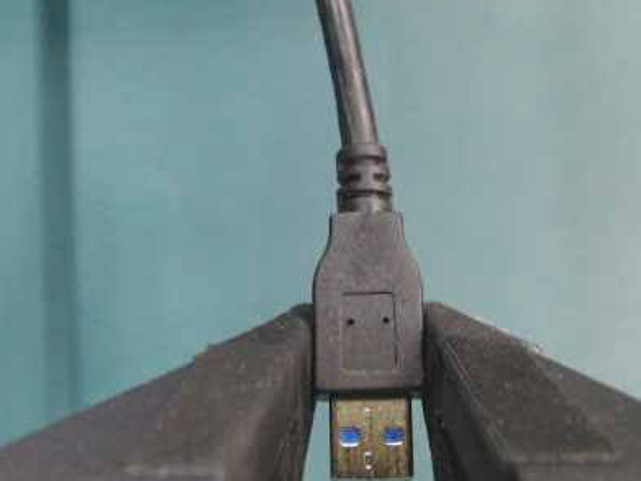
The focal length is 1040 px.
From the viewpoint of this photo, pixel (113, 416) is 104mm away.
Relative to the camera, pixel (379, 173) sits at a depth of 143mm.
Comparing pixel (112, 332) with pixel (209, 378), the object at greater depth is pixel (112, 332).
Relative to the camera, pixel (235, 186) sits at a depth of 230mm.
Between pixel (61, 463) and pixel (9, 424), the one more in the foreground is pixel (61, 463).
